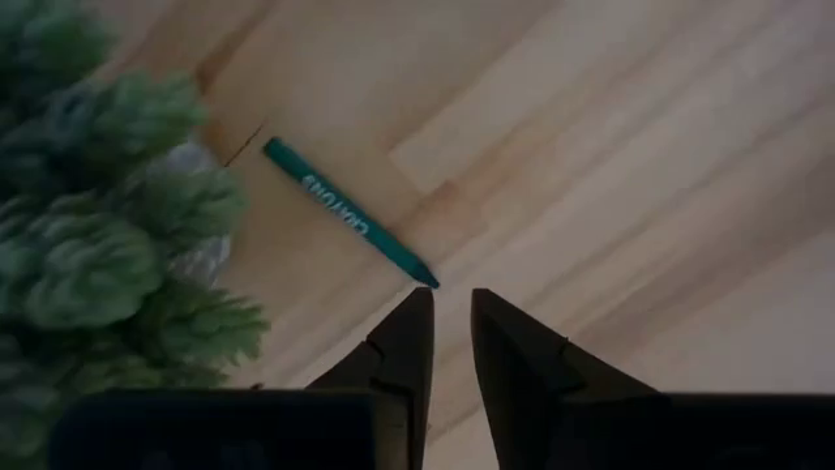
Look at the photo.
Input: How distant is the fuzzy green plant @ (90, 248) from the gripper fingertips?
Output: 7.8 centimetres
